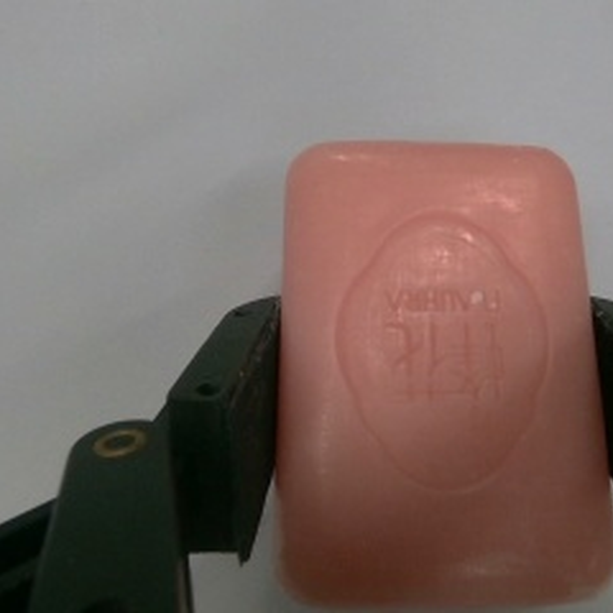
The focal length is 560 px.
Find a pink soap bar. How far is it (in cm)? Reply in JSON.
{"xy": [443, 478], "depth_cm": 8.0}
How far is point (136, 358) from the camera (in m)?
0.122
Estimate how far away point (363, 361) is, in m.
0.083
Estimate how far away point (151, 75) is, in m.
0.144
